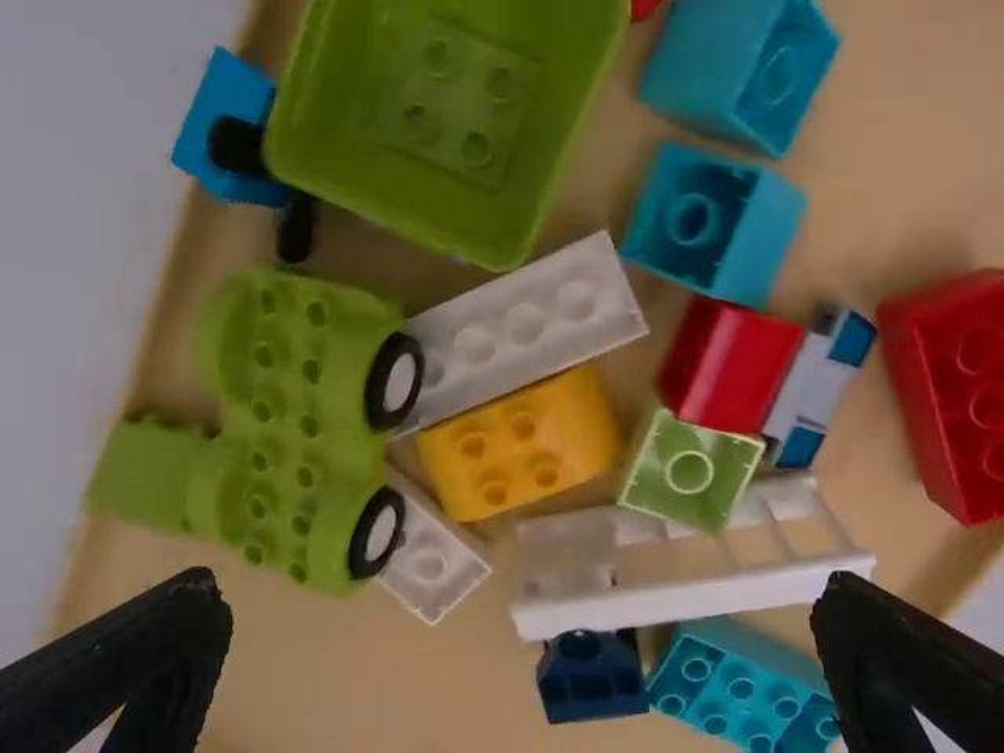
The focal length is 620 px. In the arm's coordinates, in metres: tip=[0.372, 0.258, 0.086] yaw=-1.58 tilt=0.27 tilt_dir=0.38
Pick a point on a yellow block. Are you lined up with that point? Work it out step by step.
Yellow block: pixel (545, 438)
Going straight down, the gripper lands at: (548, 439)
Error right in the picture ~ -0.001 m
Error up in the picture ~ 0.000 m
Picture right, in the arm's axes = (cos(yaw), sin(yaw)) = (cos(-1.58), sin(-1.58)) = (-0.009, -1.000)
Picture up, in the arm's axes = (-sin(yaw), cos(yaw)) = (1.000, -0.009)
Move = error right * picture right + error up * picture up = -0.001 * (-0.009, -1.000) + 0.000 * (1.000, -0.009) = (0.000, 0.001) m
Target = tip + move = (0.372, 0.258) + (0.000, 0.001) = (0.372, 0.259) m
Length of the move = sqrt(0.000**2 + 0.001**2) = 0.001 m
Lined up (within 0.02 m)? 0.001 < 0.02, so yes
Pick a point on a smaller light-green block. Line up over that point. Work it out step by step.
Smaller light-green block: pixel (692, 471)
Going straight down, the gripper lands at: (548, 439)
Error right in the picture ~ 0.042 m
Error up in the picture ~ -0.010 m
Picture right, in the arm's axes = (cos(yaw), sin(yaw)) = (cos(-1.58), sin(-1.58)) = (-0.009, -1.000)
Picture up, in the arm's axes = (-sin(yaw), cos(yaw)) = (1.000, -0.009)
Move = error right * picture right + error up * picture up = 0.042 * (-0.009, -1.000) + (-0.010) * (1.000, -0.009) = (-0.010, -0.042) m
Target = tip + move = (0.372, 0.258) + (-0.010, -0.042) = (0.362, 0.216) m
Length of the move = sqrt((-0.010)**2 + (-0.042)**2) = 0.043 m
Already lined up (within 0.02 m)? 0.043 >= 0.02, so no
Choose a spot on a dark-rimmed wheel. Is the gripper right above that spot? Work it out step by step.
Dark-rimmed wheel: pixel (381, 521)
Going straight down, the gripper lands at: (548, 439)
Error right in the picture ~ -0.050 m
Error up in the picture ~ -0.025 m
Picture right, in the arm's axes = (cos(yaw), sin(yaw)) = (cos(-1.58), sin(-1.58)) = (-0.009, -1.000)
Picture up, in the arm's axes = (-sin(yaw), cos(yaw)) = (1.000, -0.009)
Move = error right * picture right + error up * picture up = -0.050 * (-0.009, -1.000) + (-0.025) * (1.000, -0.009) = (-0.025, 0.050) m
Target = tip + move = (0.372, 0.258) + (-0.025, 0.050) = (0.347, 0.308) m
Length of the move = sqrt((-0.025)**2 + 0.050**2) = 0.056 m
Lined up (within 0.02 m)? 0.056 >= 0.02, so no
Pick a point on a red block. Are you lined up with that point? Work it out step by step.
Red block: pixel (727, 364)
Going straight down, the gripper lands at: (548, 439)
Error right in the picture ~ 0.047 m
Error up in the picture ~ 0.023 m
Picture right, in the arm's axes = (cos(yaw), sin(yaw)) = (cos(-1.58), sin(-1.58)) = (-0.009, -1.000)
Picture up, in the arm's axes = (-sin(yaw), cos(yaw)) = (1.000, -0.009)
Move = error right * picture right + error up * picture up = 0.047 * (-0.009, -1.000) + 0.023 * (1.000, -0.009) = (0.023, -0.047) m
Target = tip + move = (0.372, 0.258) + (0.023, -0.047) = (0.395, 0.211) m
Length of the move = sqrt(0.023**2 + (-0.047)**2) = 0.052 m
Lined up (within 0.02 m)? 0.052 >= 0.02, so no
